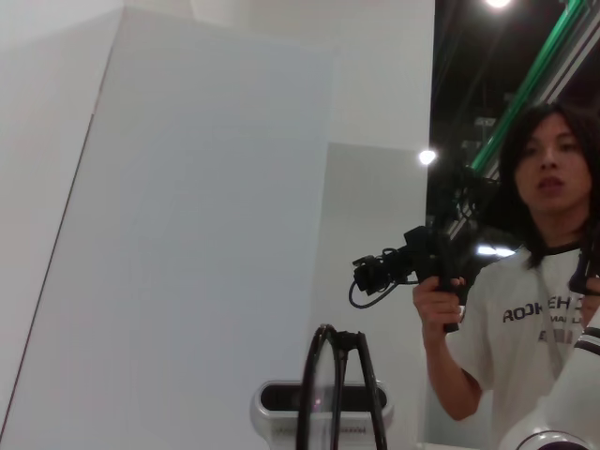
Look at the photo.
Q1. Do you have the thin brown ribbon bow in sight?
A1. no

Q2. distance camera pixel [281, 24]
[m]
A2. about 2.26 meters

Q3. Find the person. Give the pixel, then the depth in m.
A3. [534, 310], 0.98 meters

